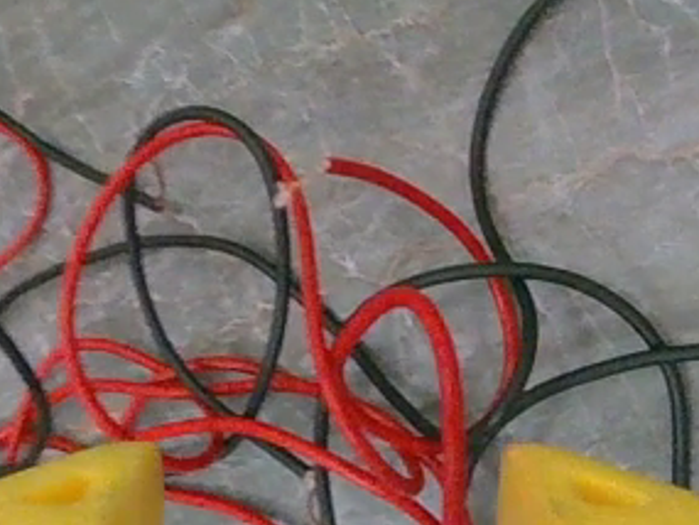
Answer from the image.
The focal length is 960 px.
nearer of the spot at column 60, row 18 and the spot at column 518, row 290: the spot at column 518, row 290
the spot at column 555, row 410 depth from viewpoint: 210 millimeters
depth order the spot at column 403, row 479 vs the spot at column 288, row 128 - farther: the spot at column 288, row 128
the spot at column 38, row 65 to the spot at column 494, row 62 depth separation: 59 millimeters
